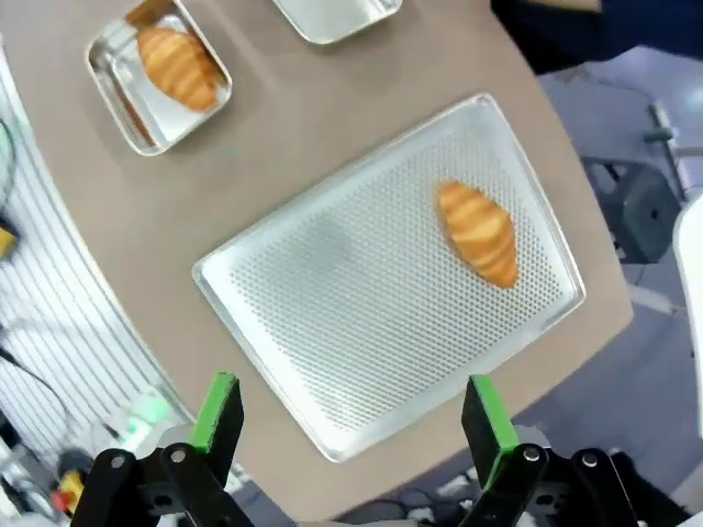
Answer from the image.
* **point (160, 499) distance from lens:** 8.5 centimetres
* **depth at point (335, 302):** 45.7 centimetres
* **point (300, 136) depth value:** 42.7 centimetres
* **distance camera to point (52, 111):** 38.6 centimetres
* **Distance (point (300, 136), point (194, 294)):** 21.9 centimetres
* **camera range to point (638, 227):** 97.4 centimetres
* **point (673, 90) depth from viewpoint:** 134.2 centimetres
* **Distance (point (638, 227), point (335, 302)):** 103.2 centimetres
